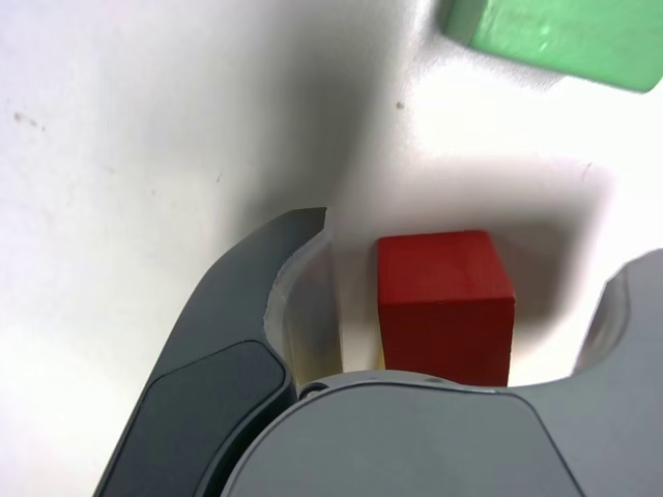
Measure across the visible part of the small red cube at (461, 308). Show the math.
True size ≈ 3.9 cm
Edges: (378, 308), (514, 308)
Apparent size = 514 - 378 = 136 px
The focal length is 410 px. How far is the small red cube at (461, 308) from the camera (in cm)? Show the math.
Depth = focal length * true size / apparent size = 410 * 3.9 / 136 = 11.8 cm
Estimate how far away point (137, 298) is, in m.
0.182
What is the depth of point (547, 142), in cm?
12.9
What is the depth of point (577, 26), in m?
0.079
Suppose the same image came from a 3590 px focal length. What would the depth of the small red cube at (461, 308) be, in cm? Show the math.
Depth = focal length * true size / apparent size = 3590 * 3.9 / 136 = 102.9 cm
